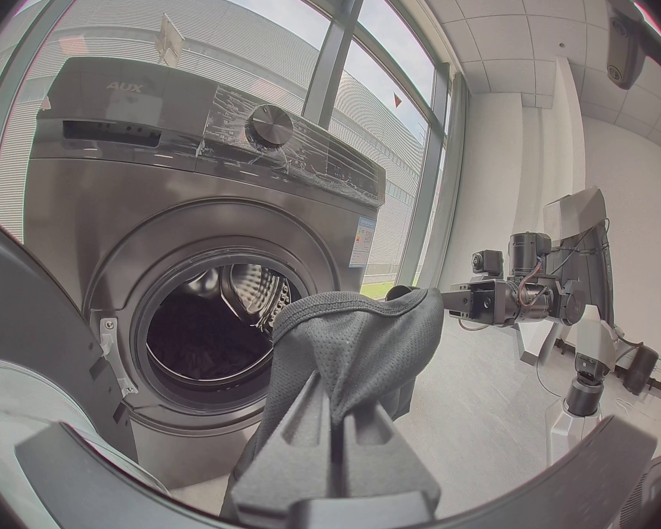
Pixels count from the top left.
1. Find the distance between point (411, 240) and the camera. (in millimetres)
~1992 millimetres
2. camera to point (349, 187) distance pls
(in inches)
~14.0 inches
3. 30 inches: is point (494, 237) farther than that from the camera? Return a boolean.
true
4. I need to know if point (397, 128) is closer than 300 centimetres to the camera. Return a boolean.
true
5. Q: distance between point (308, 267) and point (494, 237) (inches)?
~91.3 inches
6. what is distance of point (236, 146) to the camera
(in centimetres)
~21.0 centimetres
